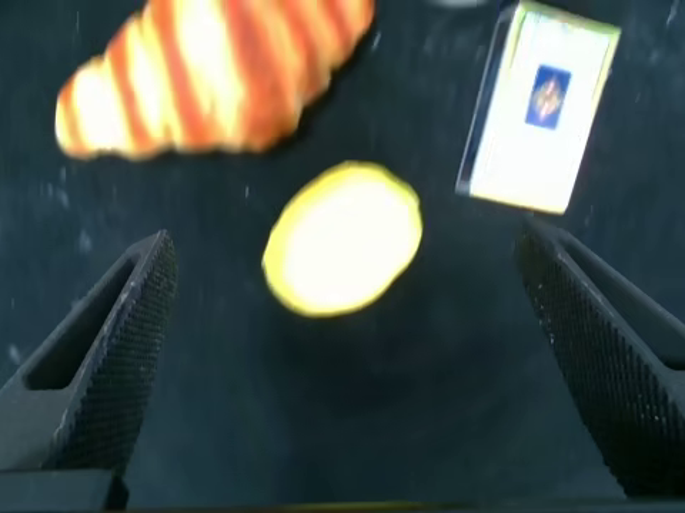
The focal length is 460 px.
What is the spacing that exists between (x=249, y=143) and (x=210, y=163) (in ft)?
0.10

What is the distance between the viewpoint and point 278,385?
0.871ft

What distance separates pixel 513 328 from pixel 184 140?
224 millimetres

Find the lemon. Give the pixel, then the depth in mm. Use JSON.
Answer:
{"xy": [343, 238], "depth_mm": 202}

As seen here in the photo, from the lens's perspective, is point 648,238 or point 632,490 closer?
point 632,490

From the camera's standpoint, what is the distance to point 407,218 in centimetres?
21.2

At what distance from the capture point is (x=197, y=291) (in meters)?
0.24

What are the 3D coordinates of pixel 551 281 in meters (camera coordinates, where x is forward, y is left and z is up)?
(0.106, -0.046, -0.006)

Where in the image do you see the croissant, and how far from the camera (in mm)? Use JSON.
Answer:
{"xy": [210, 74], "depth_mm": 181}

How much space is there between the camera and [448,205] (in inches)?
10.61

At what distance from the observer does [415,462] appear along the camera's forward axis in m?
0.30

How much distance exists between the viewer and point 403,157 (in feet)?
0.84

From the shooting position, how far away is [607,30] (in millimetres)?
252

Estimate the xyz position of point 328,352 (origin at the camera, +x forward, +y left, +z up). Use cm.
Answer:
(27.0, 0.8, -5.6)

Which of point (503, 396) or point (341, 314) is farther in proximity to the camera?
point (503, 396)

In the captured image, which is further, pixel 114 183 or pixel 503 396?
pixel 503 396

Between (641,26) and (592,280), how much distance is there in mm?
255

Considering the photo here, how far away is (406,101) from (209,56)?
0.370ft

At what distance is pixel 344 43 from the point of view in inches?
8.48
